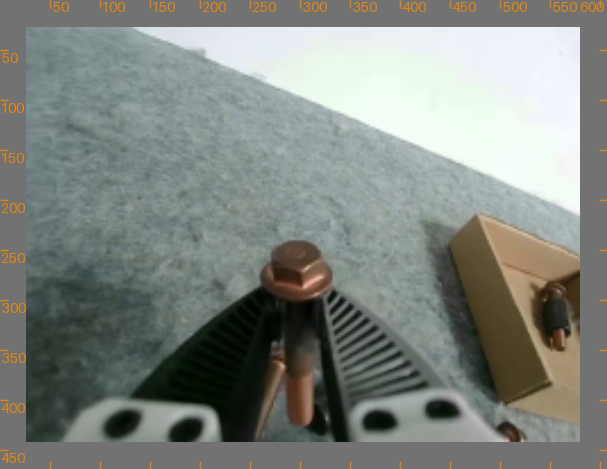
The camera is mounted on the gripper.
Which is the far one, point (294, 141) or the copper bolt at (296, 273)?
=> point (294, 141)
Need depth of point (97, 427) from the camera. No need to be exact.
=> 3 inches
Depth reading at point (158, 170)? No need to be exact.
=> 10 inches
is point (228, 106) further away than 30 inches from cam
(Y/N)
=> N
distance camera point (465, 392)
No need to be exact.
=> 10 inches
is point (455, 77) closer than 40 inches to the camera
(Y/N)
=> Y
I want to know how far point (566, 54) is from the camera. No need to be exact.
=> 16 inches
